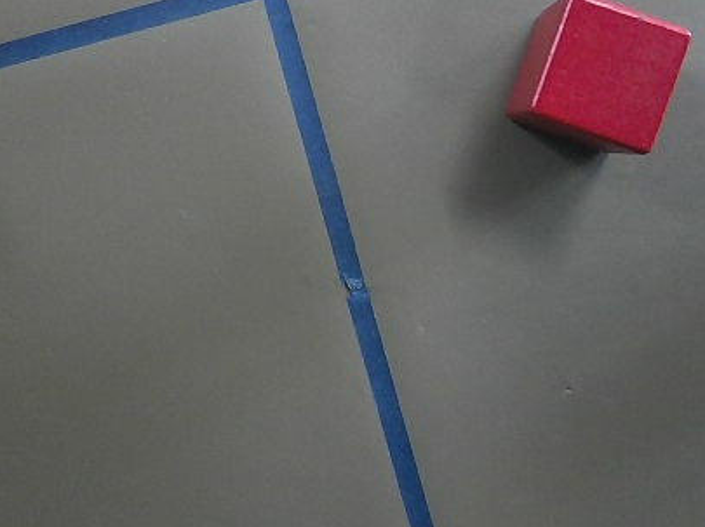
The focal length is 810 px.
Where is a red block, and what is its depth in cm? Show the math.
Position in the image: (601, 66)
Endpoints: (528, 49), (668, 97)
Size in the image = √((668 − 528)² + (97 − 49)²) = 148 px
Physical size ≈ 5.7 cm
Depth = focal length × physical size ÷ size in the image = 810 × 5.7 ÷ 148 = 31.2 cm
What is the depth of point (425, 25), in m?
0.344
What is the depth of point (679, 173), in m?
0.349
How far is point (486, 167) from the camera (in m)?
0.346
